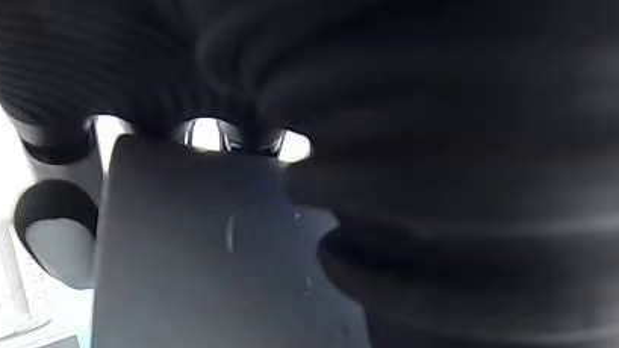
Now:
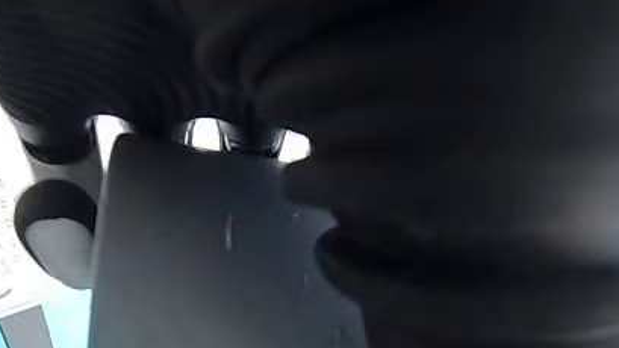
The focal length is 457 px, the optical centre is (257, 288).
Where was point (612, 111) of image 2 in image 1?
on the gripper
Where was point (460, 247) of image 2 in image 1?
on the gripper
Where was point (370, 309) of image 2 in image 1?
on the gripper
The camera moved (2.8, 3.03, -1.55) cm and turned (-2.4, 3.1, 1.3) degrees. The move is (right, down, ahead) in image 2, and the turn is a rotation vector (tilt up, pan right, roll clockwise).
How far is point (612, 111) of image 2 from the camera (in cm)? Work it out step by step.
In image 1: it moves with the camera, so can't triangulate
Estimated depth ≈ 4.3 cm
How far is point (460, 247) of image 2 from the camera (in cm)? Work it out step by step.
In image 1: it moves with the camera, so can't triangulate
Estimated depth ≈ 5.2 cm
